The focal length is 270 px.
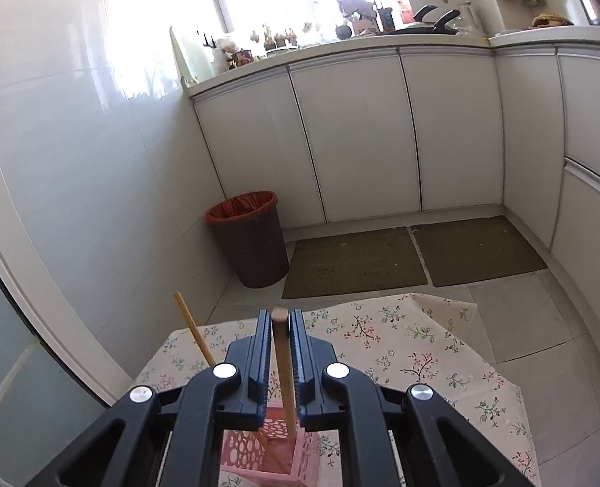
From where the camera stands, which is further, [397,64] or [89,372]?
[397,64]

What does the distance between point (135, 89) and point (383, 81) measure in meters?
0.814

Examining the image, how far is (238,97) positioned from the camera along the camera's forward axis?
0.892 metres

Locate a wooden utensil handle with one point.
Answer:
[284,370]

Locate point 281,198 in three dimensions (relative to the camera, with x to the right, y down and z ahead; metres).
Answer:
(-0.075, -0.187, 1.100)

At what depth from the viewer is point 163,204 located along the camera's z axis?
739mm

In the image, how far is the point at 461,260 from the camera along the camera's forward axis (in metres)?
0.845

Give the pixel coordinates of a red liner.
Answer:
(249, 204)

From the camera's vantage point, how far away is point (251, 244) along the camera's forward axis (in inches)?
35.56

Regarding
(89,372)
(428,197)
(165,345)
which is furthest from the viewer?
(428,197)

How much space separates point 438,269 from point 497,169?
0.523 m

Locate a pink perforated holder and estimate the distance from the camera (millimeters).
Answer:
(267, 454), 226 millimeters

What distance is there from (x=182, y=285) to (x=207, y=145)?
0.581 m

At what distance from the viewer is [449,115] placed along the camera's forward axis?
0.809 m

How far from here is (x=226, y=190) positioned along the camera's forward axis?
43.81 inches

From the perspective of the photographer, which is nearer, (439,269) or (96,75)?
(96,75)

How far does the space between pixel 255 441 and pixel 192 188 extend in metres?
0.853

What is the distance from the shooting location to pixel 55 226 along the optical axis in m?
0.382

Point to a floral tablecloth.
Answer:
(416,357)

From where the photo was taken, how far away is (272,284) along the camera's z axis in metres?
1.006

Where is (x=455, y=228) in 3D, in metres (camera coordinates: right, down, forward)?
(0.659, -0.066, 1.012)
